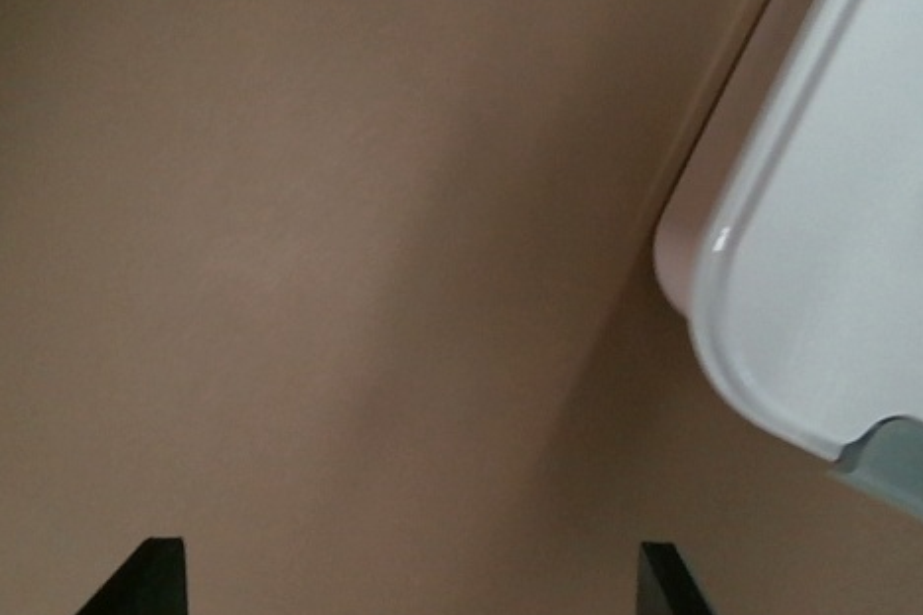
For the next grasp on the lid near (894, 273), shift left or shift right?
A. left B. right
B.
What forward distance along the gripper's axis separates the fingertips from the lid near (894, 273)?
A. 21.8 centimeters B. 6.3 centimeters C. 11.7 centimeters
C.
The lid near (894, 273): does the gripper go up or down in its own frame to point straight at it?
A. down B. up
B.
